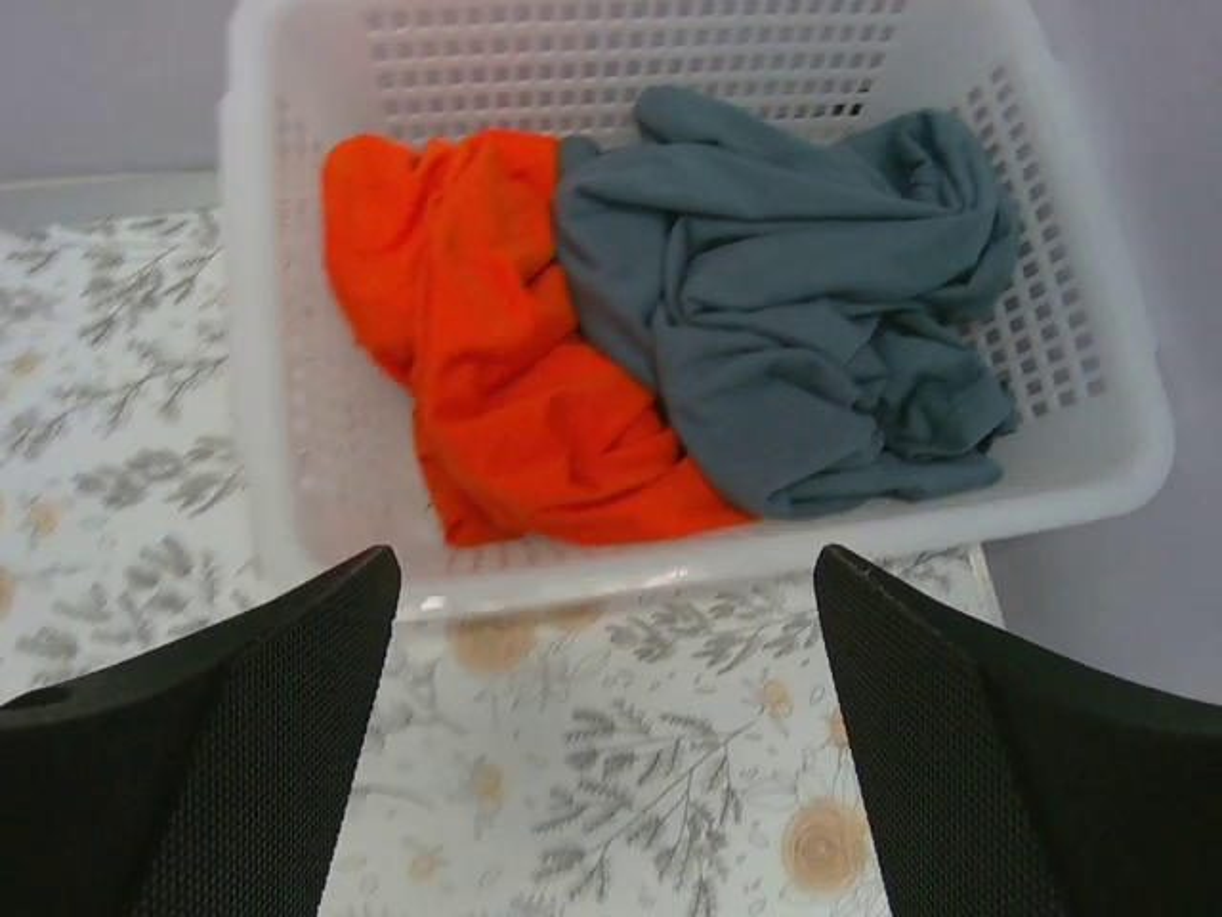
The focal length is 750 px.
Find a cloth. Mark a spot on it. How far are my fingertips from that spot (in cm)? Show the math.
Where the fingertips would meet: at (604, 563), depth ≈ 14.9 cm
Cloth: at (783, 281), depth ≈ 31.1 cm
Ahead = object depth - fingertip depth = 31.1 - 14.9 = 16.2 cm
Right of the fingertips ≈ 7.3 cm
Down from the fingertips ≈ -9.6 cm
Distance = √(ahead² + right² + down²) = √(16.2² + 7.3² + (-9.6)²) = 20.2 cm
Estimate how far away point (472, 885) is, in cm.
31.8
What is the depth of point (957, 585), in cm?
37.9
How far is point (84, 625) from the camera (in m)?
0.323
